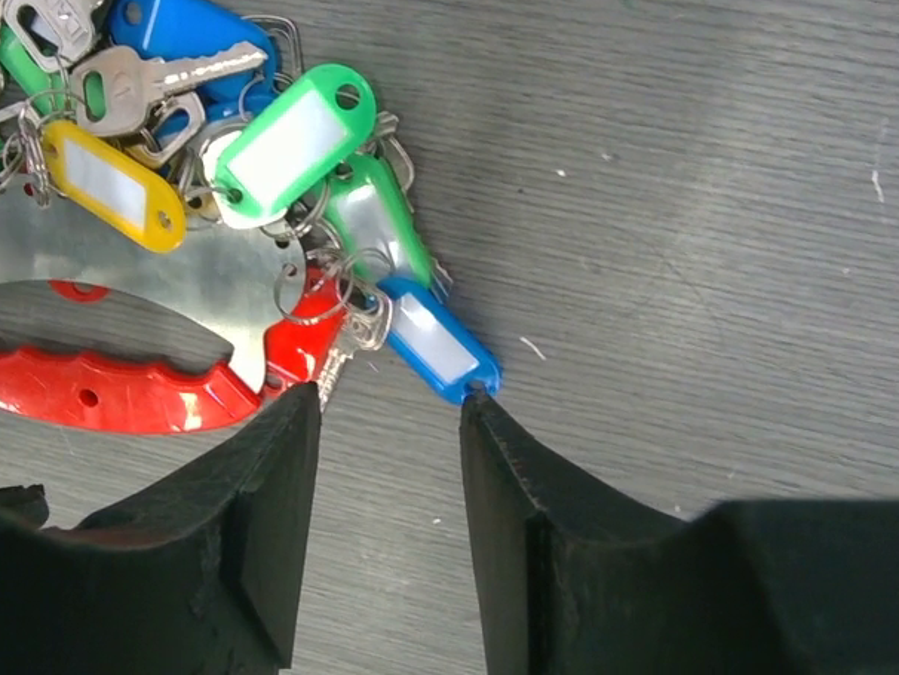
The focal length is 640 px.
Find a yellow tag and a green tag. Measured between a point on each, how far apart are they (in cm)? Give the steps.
Yellow tag: at (113, 186), depth ≈ 16.3 cm
Green tag: at (313, 125), depth ≈ 16.2 cm
Difference in the image plane ≈ 5.3 cm
Depth difference = 16.3 - 16.2 = 0.1 cm
Total distance = √(difference in the image plane² + depth difference²) = √(5.3² + 0.1²) = 5.3 cm
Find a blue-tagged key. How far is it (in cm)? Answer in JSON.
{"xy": [432, 340], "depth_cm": 18.6}
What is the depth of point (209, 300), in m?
0.192
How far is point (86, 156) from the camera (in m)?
0.163
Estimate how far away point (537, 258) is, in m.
0.180
